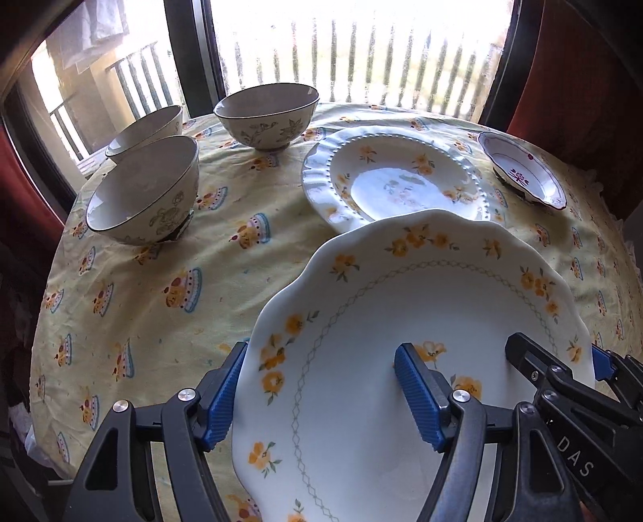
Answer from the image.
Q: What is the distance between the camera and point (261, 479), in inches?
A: 3.0
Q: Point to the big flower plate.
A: (402, 313)
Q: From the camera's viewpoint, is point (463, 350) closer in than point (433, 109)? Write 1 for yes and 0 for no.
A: 1
